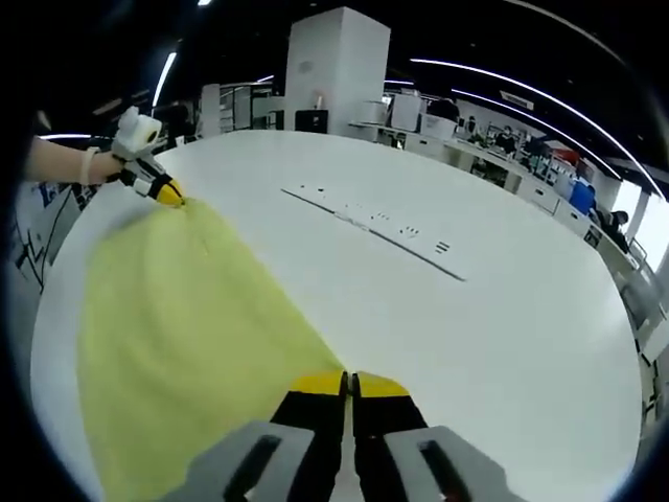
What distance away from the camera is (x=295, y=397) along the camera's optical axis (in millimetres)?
79

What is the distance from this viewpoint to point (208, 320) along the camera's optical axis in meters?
0.13

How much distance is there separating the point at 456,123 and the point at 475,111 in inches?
163.08

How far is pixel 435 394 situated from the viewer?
11.1 cm

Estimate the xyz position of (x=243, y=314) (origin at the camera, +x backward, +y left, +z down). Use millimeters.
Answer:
(-144, 73, 33)

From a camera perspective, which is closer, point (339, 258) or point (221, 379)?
point (221, 379)

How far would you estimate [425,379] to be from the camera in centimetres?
12.0

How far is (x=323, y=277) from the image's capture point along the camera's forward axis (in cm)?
18.4

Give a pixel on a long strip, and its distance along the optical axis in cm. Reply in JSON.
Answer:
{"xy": [377, 231], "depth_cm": 24.6}

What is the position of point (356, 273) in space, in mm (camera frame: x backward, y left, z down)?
(-191, -10, 5)

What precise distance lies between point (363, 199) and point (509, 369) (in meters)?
0.28

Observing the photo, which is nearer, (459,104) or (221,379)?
(221,379)

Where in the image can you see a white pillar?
(329, 72)

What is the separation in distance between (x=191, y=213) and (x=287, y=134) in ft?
2.95

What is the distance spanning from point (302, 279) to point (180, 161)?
0.81m

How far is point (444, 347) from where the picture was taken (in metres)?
0.14

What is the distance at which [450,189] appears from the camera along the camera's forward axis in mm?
424

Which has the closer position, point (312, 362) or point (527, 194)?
point (312, 362)

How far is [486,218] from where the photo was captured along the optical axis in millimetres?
330

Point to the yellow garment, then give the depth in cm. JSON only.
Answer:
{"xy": [178, 314], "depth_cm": 13.1}
